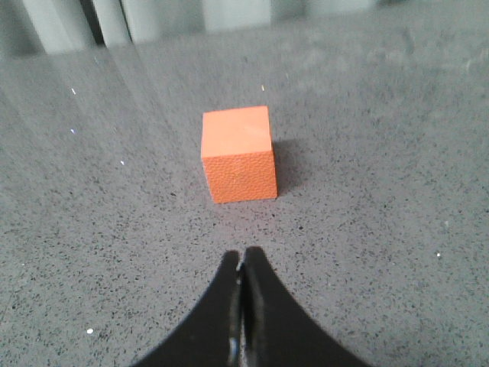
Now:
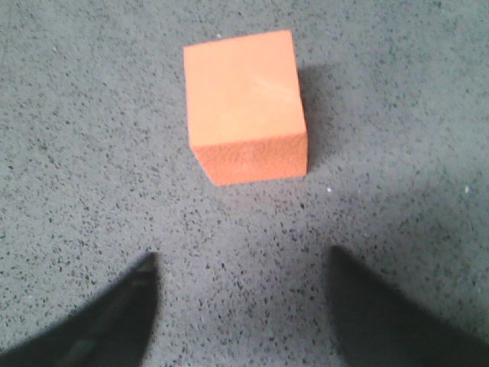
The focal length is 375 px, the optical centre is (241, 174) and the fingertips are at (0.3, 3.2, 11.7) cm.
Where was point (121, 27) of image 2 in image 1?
[162, 119]
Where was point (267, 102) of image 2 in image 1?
[250, 136]
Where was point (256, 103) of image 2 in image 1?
[243, 137]
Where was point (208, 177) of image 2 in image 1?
[210, 194]
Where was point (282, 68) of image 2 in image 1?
[260, 121]
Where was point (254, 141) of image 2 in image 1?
[241, 155]
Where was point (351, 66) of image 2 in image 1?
[310, 140]
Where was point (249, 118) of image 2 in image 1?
[238, 144]
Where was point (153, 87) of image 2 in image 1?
[179, 150]
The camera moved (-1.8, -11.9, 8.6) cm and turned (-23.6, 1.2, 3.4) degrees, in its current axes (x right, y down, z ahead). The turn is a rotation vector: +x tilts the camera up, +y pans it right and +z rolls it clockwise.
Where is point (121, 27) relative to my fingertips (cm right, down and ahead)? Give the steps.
Match in image 1: (162, 119)
Lens distortion: small
Corrected for the turn = (162, 119) rotated by (23.6, -1.2, -3.4) degrees = (131, -54)
Parallax in y = -54 - 27 = -81 px
Pixels from centre = -54 - 174 = -228 px
Depth = (focal length * move down - pixels from centre * move ahead) / parallax = (375 * (-11.9) - (-228) * 8.6) / (-81) = (-4462.5 - (-1960.8)) / (-81) = -2501.7 / (-81) = 30.9 cm
Right of the camera = (x - centre x) * depth / focal length = (121 - 241) * 30.9 / 375 = -9.9 cm
Down from the camera = (y - centre y) * depth / focal length = (27 - 174) * 30.9 / 375 = -12.1 cm
Offset = (right, down, depth) - fingertips = (-9.9, -12.1, 30.9) - (0.3, 3.2, 11.7) = (-10.2, -15.3, 19.2) cm
Is that point where the fingertips would close? no
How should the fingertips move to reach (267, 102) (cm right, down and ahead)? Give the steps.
Match in image 1: (250, 136)
Lens distortion: small
Corrected for the turn = (250, 136) rotated by (23.6, -1.2, -3.4) degrees = (235, -37)
Parallax in y = -37 - 102 = -139 px
Pixels from centre = -37 - 174 = -211 px
Depth = (focal length * move down - pixels from centre * move ahead) / parallax = (375 * (-11.9) - (-211) * 8.6) / (-139) = (-4462.5 - (-1814.6)) / (-139) = -2647.9 / (-139) = 19.0 cm
Right of the camera = (x - centre x) * depth / focal length = (267 - 241) * 19.0 / 375 = 1.3 cm
Down from the camera = (y - centre y) * depth / focal length = (102 - 174) * 19.0 / 375 = -3.6 cm
Offset = (right, down, depth) - fingertips = (1.3, -3.6, 19.0) - (0.3, 3.2, 11.7) = (1.0, -6.8, 7.3) cm
Is that point where the fingertips would close? no
